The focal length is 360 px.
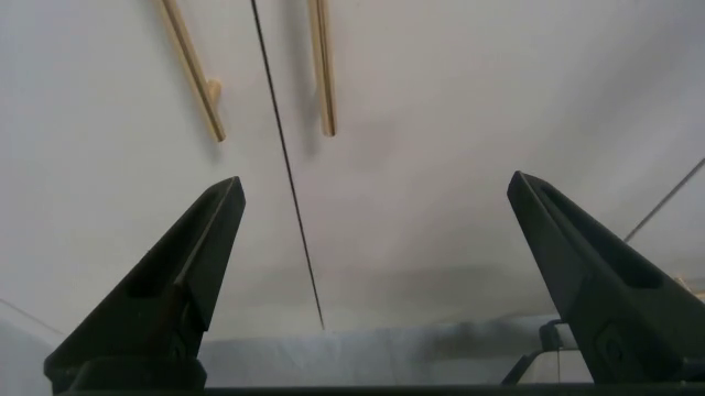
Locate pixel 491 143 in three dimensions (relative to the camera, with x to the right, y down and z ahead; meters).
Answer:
(0.124, -0.054, 0.323)

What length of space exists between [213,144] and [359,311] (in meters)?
0.42

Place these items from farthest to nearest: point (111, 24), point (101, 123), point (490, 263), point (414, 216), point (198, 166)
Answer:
point (490, 263) > point (414, 216) > point (198, 166) > point (101, 123) > point (111, 24)

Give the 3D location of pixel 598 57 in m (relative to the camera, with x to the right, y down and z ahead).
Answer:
(0.179, -0.107, 0.260)

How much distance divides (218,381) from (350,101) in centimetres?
69.8

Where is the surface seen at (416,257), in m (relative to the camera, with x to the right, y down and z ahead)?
(0.085, 0.072, 0.482)

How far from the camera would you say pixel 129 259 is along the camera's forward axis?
1.414 ft

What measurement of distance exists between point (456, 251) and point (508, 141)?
0.642ft

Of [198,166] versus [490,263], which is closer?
[198,166]

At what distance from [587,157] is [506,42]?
0.17m

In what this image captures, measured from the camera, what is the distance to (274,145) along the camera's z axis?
305mm

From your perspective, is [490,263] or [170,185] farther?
[490,263]

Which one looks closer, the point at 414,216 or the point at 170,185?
the point at 170,185

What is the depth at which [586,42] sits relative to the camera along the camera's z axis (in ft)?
0.82

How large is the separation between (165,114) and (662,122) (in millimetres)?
422

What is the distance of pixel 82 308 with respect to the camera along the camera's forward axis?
0.53 m

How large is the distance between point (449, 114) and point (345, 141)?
88 millimetres

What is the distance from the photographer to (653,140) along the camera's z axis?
1.106ft

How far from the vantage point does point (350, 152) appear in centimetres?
31.7

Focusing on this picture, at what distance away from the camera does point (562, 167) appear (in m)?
0.36

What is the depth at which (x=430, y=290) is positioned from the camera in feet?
1.88

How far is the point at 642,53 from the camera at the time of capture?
26.1 cm

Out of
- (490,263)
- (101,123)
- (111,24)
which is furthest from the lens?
(490,263)
